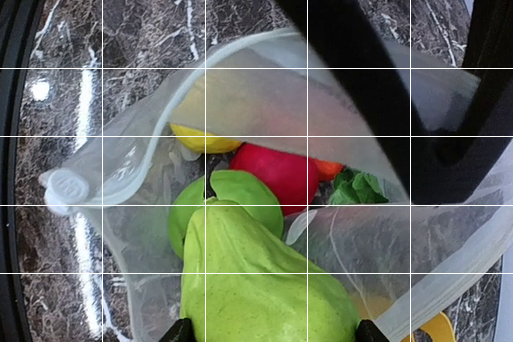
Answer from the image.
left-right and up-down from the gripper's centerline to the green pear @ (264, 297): left 0.1 inches, up 0.8 inches
